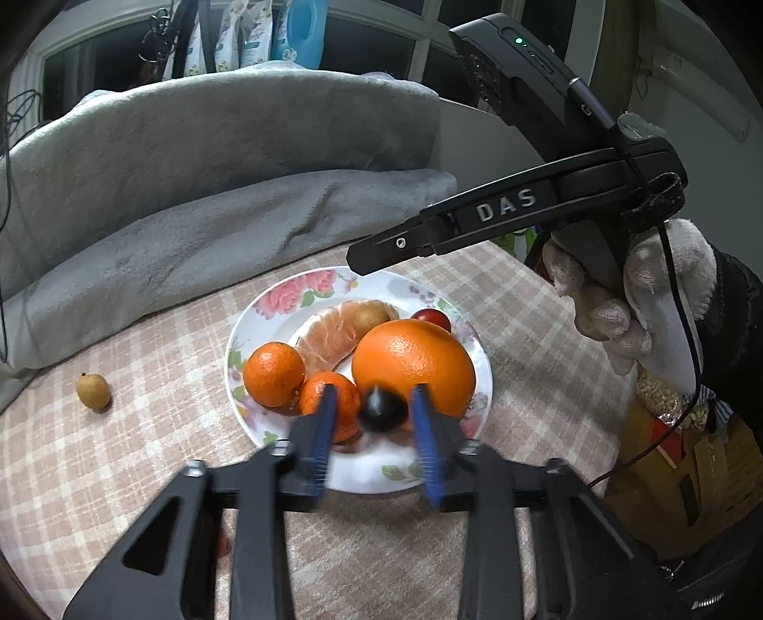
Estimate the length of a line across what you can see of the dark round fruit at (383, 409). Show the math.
Actual size ~ 2.1 cm
Edge pixels: (375, 432), (391, 391)
Size in pixels = sqrt((391 - 375)**2 + (432 - 391)**2) = 44 px
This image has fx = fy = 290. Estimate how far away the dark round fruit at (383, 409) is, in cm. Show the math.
Distance from the camera = focal length * actual size / size in pixels = 290 * 2.1 / 44 = 13.8 cm
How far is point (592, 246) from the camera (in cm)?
11.1
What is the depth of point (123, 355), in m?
0.178
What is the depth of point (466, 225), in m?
0.100
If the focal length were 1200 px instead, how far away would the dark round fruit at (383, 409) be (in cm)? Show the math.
Distance from the camera = focal length * actual size / size in pixels = 1200 * 2.1 / 44 = 57.3 cm
